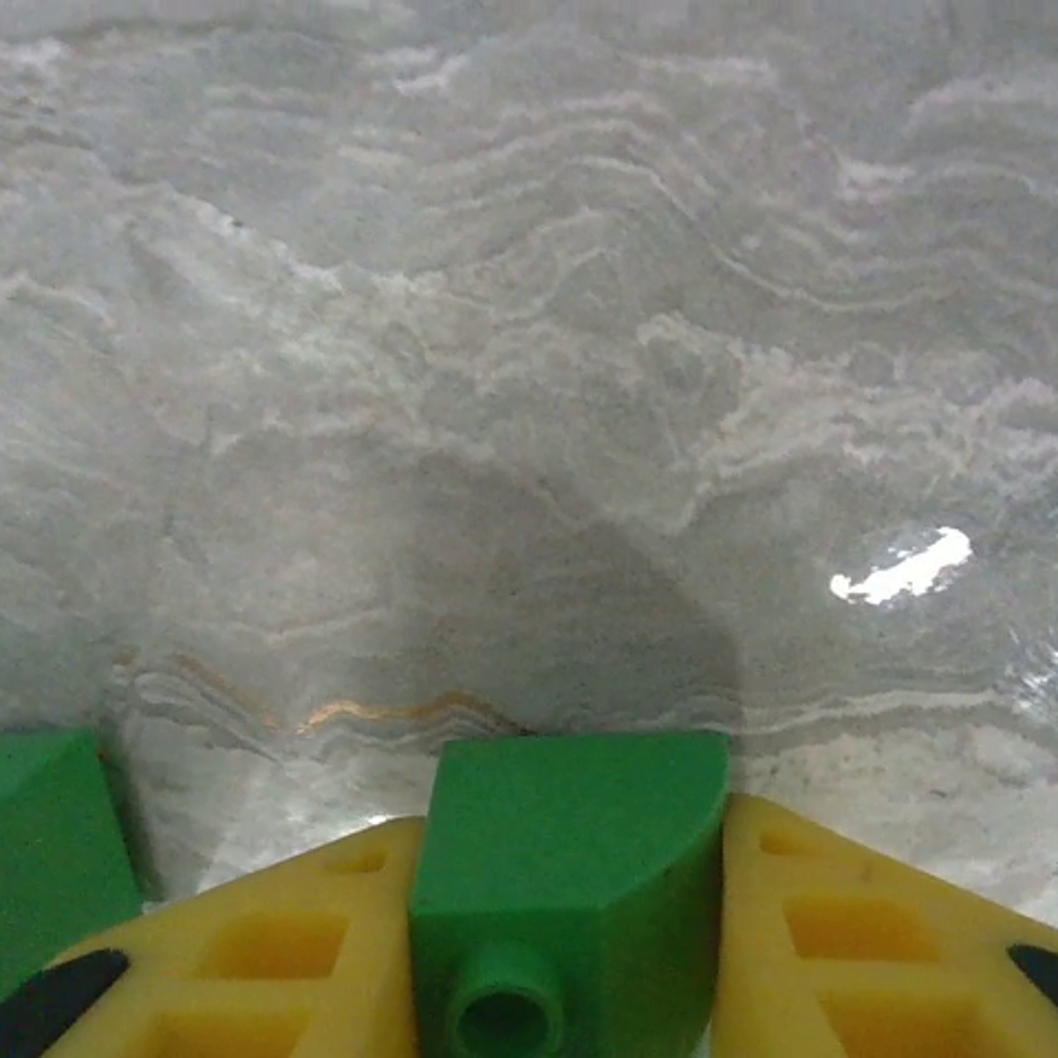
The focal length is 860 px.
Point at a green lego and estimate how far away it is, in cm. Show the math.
Location: (565, 849)
Edge pixels: (413, 893), (719, 893)
Size in the image = 719 - 413 = 306 px
Real size ≈ 2.6 cm
Depth = focal length · real size / size in the image = 860 · 2.6 / 306 = 7.3 cm
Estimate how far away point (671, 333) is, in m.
0.086
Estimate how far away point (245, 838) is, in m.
0.105
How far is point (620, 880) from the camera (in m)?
0.077
